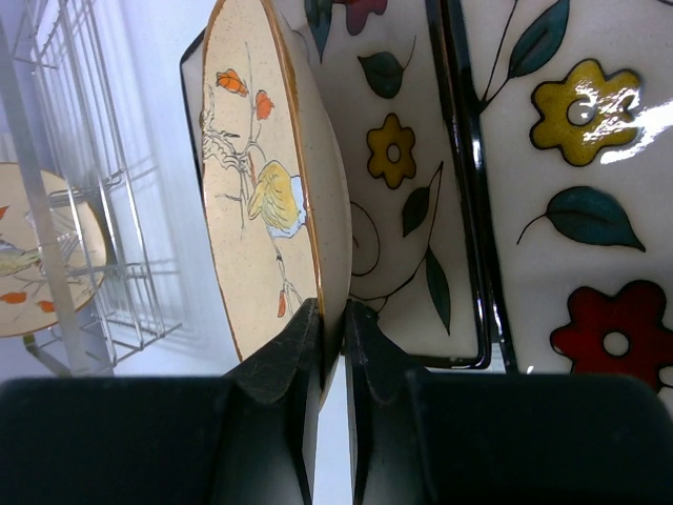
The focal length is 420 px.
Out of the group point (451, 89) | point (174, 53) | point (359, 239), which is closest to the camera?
point (451, 89)

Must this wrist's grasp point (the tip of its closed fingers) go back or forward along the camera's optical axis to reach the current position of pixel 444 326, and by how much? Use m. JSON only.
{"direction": "forward", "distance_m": 0.037}

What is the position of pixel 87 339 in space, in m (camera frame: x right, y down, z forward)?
(-0.417, 0.150, 0.700)

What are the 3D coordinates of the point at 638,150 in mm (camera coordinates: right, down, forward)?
(97, -32, 129)

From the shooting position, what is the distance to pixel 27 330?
1.553ft

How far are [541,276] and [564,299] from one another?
0.037 ft

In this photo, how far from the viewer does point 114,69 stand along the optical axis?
1.441ft

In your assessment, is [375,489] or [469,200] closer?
[375,489]

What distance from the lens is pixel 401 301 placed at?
20.2cm

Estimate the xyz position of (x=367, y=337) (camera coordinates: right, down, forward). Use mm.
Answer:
(9, 22, 104)

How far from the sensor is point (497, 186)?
15.8 centimetres

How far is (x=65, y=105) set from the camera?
587 mm

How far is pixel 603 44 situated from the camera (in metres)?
0.130

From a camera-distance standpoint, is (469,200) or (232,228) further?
(232,228)

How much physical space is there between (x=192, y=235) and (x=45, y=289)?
246mm

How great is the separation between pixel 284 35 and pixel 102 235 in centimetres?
49.4

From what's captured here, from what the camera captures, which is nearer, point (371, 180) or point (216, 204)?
point (371, 180)

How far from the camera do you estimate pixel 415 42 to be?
0.550 feet

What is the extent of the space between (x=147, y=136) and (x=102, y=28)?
141mm

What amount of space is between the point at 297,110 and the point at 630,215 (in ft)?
0.371

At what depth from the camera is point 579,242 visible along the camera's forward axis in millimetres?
144

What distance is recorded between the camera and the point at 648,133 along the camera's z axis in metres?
0.127

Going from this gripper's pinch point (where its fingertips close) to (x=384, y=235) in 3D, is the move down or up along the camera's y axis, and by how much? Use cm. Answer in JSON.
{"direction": "up", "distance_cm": 2.9}

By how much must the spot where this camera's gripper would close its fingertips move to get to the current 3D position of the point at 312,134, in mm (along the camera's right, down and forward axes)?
(-6, -58, -17)

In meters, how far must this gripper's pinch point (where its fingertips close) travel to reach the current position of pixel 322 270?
0.025

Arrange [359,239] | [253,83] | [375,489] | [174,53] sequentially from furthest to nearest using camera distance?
1. [174,53]
2. [359,239]
3. [253,83]
4. [375,489]

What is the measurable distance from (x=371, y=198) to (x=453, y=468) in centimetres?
18.5
